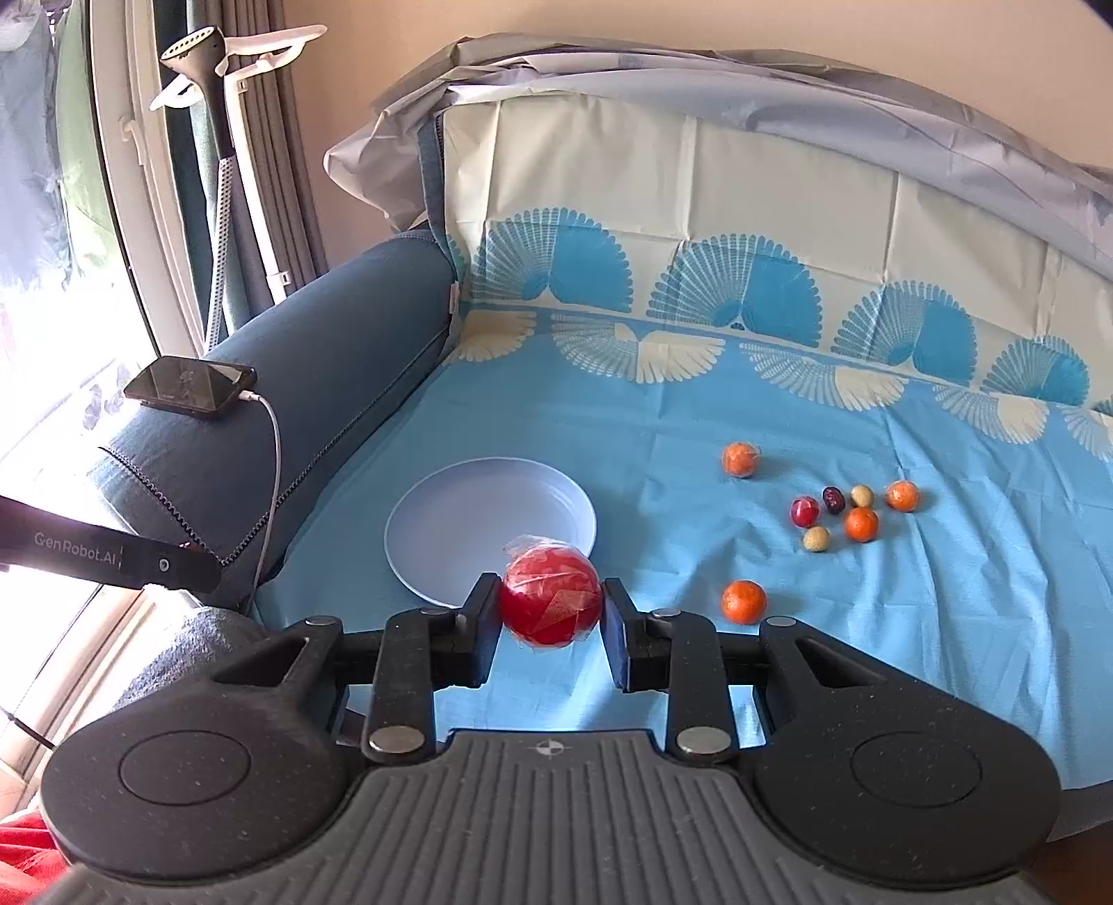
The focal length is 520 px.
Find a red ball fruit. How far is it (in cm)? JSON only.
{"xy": [550, 595], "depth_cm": 12.2}
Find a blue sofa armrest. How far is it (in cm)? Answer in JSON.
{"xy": [341, 353], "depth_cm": 56.6}
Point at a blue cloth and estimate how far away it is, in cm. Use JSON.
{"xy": [987, 595], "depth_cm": 37.0}
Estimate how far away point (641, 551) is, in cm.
46.8
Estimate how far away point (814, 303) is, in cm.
68.1
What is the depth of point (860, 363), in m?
0.694
